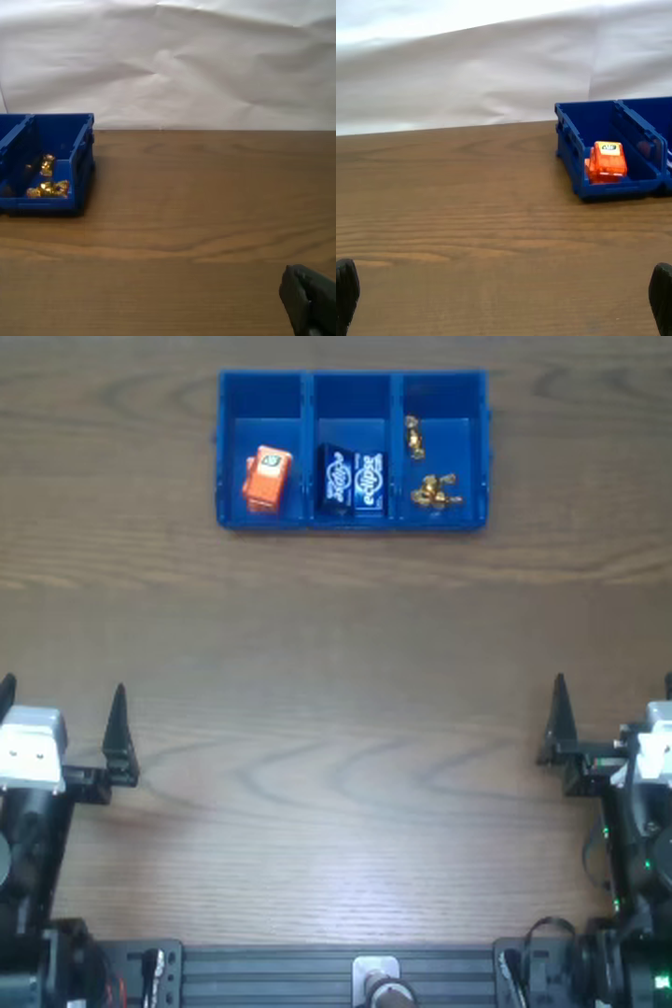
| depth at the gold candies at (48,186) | 42 cm |
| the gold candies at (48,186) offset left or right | left: 13 cm |
